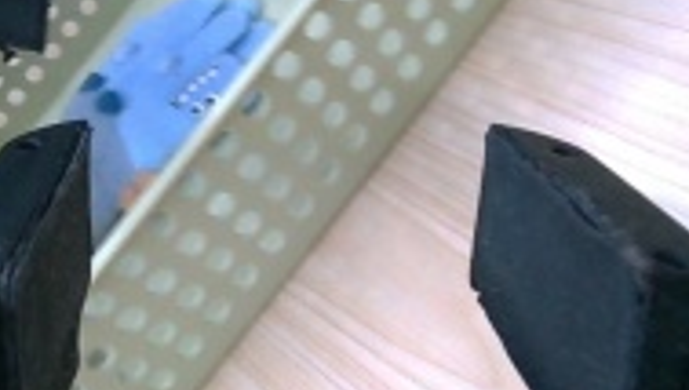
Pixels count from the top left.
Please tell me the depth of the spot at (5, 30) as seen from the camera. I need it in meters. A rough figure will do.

0.23

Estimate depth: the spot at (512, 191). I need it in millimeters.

96

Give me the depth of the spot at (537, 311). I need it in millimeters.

91

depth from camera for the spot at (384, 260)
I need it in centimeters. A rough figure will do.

27

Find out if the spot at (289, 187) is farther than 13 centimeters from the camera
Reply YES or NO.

YES

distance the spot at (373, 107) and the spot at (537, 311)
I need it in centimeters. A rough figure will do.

19

